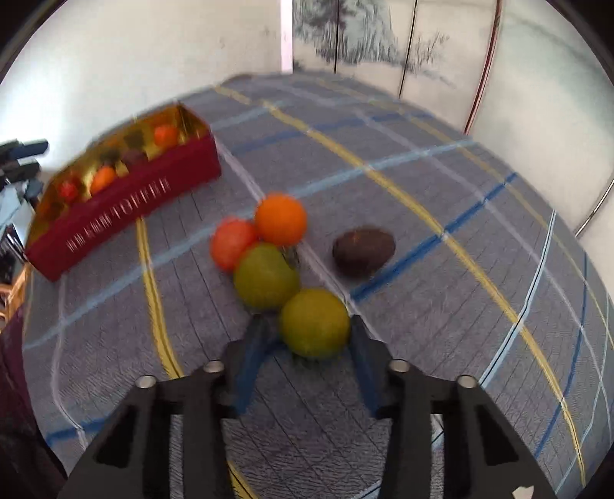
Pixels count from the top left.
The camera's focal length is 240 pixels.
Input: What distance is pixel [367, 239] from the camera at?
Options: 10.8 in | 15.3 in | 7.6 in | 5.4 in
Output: 5.4 in
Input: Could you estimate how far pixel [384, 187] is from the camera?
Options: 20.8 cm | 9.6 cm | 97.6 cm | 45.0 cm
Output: 20.8 cm
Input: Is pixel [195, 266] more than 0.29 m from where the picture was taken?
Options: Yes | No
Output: No
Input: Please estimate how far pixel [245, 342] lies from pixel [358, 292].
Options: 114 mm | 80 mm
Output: 80 mm
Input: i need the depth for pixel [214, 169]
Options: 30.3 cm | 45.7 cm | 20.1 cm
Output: 20.1 cm
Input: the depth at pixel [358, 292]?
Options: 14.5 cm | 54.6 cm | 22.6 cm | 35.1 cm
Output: 14.5 cm
